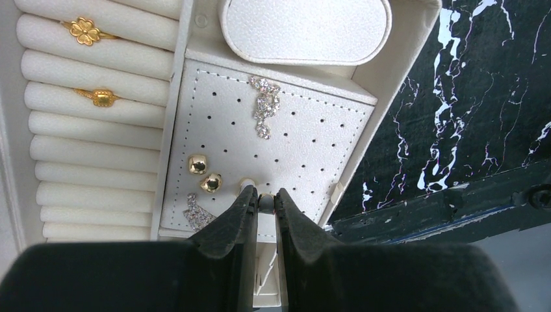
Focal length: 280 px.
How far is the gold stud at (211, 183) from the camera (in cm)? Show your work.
True size: about 1.2 cm
Opposite edges: (205, 190), (220, 175)
Size in pixels = sqrt((220 - 205)^2 + (190 - 175)^2) = 21 px
Distance from the camera = focal length * true size / size in pixels = 280 * 1.2 / 21 = 16.0 cm
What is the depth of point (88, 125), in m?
0.134
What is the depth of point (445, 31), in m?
0.216
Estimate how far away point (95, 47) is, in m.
0.117
